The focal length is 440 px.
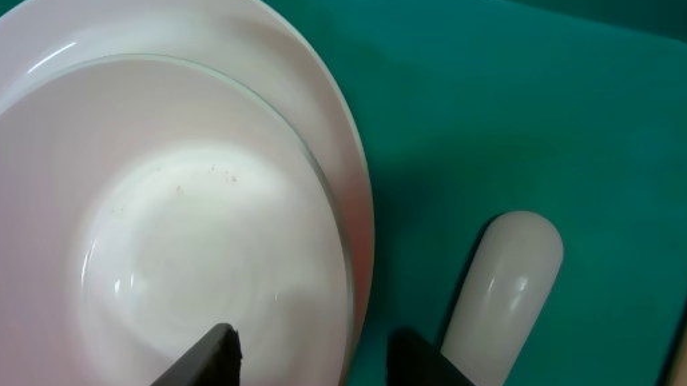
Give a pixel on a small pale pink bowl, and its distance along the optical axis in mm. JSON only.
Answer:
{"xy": [155, 245], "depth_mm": 145}

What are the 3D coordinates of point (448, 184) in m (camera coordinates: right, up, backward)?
(0.033, 0.003, -0.138)

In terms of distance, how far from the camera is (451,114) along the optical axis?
0.464 feet

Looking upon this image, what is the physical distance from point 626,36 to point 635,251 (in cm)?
6.5

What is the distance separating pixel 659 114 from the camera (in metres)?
0.133

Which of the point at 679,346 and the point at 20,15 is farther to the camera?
the point at 20,15

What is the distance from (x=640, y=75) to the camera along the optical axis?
0.135m

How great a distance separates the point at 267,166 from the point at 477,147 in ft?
0.218

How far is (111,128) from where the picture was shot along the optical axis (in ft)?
0.460

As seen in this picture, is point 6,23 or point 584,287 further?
point 6,23

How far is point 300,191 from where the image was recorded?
0.441ft

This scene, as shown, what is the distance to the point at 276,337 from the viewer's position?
134mm

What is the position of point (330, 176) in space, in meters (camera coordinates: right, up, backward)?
(-0.004, 0.005, -0.130)

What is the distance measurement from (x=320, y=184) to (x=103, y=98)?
80 millimetres

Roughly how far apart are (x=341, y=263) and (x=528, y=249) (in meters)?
0.053

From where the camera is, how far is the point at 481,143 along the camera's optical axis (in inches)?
5.46

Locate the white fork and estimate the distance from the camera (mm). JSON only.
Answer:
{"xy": [501, 290], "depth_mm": 124}

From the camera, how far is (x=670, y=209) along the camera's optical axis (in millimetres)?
128
